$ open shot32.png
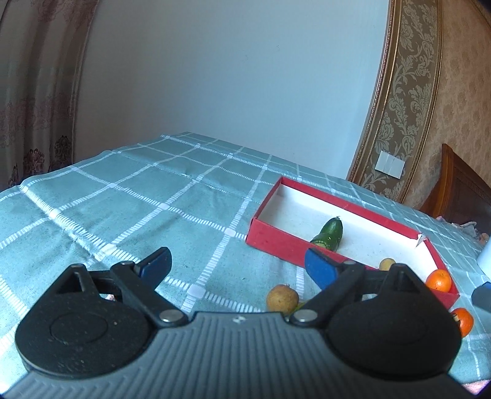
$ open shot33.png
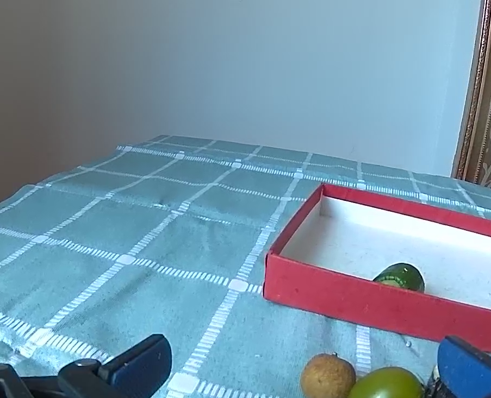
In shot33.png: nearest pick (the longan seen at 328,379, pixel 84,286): The longan seen at 328,379
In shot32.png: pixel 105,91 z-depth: 77.0cm
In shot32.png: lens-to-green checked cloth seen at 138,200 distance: 27.5cm
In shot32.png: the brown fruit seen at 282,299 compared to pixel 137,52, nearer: The brown fruit seen at 282,299
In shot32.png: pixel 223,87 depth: 80.8cm
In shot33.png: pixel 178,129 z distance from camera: 91.4cm
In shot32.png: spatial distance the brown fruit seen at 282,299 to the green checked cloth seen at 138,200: 21.1cm
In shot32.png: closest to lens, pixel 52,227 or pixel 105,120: Pixel 52,227
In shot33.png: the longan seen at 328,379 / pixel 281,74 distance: 79.5cm
